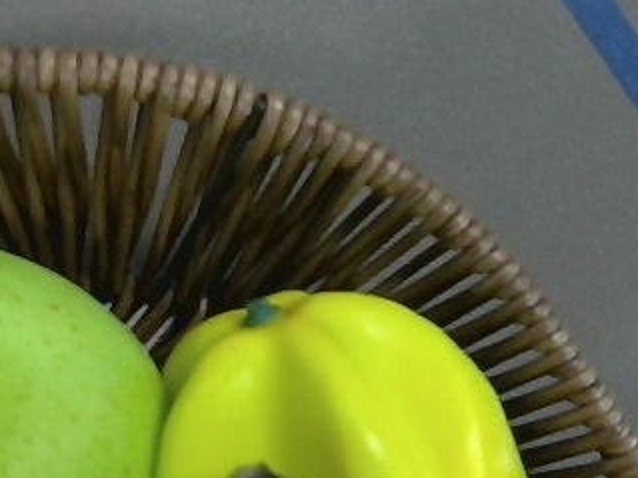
(1) I'd like the distance from the camera to the surface at x=227, y=113. Answer in cm. Digits only.
Solution: 15.5
(2) From the camera, how far is the surface at x=545, y=355 in cm? Digits only.
Solution: 17.4
(3) Work out how far the surface at x=451, y=131 is from the surface at x=545, y=355. Answer in cm. Digits only.
Solution: 5.9
(4) The surface at x=289, y=315 is how far from the surface at x=133, y=413 in cm? Digits only.
Solution: 2.9
